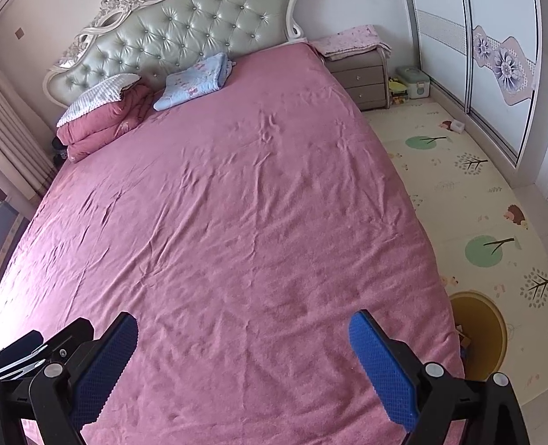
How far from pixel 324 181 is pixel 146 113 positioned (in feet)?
4.669

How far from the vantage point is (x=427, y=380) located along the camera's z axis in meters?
0.069

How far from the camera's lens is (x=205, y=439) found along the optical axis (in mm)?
360

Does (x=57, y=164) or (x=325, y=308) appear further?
(x=57, y=164)

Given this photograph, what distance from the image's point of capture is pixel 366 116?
169.8cm

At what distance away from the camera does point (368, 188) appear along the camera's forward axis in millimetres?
633

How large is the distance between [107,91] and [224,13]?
89.4cm

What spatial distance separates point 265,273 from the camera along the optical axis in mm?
562

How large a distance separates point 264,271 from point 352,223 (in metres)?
0.217

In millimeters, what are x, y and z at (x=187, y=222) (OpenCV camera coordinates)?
(-242, -3, 736)

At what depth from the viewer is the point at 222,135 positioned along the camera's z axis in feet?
3.276

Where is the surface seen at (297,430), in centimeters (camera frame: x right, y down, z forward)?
(4.9, 32.8, 34.1)

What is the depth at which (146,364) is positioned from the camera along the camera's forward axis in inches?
19.11

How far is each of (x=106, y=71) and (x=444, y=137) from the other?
237.3 cm

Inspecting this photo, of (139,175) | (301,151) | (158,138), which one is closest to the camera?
(301,151)

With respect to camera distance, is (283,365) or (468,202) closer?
(283,365)

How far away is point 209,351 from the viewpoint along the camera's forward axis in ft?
1.565

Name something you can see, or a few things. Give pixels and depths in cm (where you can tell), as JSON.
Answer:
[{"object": "bed", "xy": [245, 228], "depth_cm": 65.6}, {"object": "round yellow bin", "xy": [484, 330]}, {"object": "patterned play mat", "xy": [489, 215]}, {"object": "nightstand", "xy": [360, 77], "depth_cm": 154.2}, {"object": "green box", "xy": [413, 82], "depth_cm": 163.4}]
